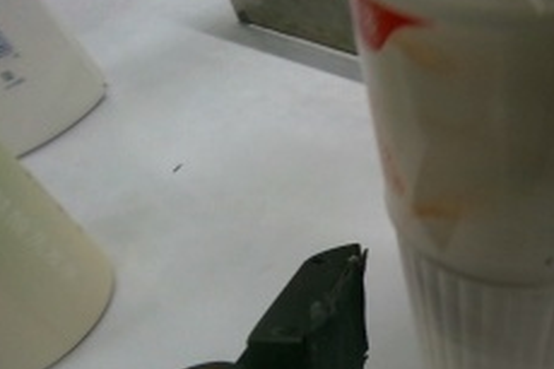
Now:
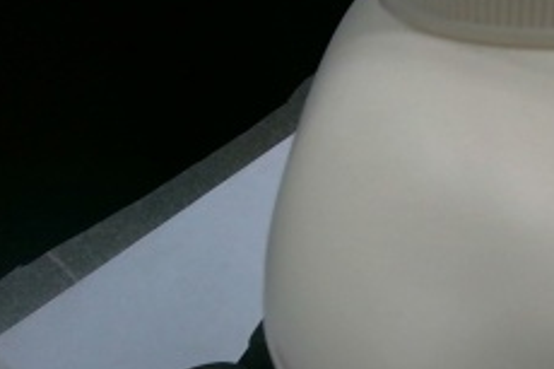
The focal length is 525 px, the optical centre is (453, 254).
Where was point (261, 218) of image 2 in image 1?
out of view
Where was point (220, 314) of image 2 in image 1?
out of view
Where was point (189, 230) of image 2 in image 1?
out of view
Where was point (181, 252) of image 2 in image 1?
out of view
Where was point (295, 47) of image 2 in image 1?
out of view
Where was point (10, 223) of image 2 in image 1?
out of view
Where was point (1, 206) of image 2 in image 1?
out of view
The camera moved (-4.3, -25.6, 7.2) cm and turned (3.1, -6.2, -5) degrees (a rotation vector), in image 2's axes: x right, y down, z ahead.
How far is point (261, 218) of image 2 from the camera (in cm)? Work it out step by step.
Same point in image 1: out of view, so can't triangulate
Depth by eye ~ 45.2 cm
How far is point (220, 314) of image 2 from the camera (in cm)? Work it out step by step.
Same point in image 1: out of view, so can't triangulate
Depth by eye ~ 38.8 cm
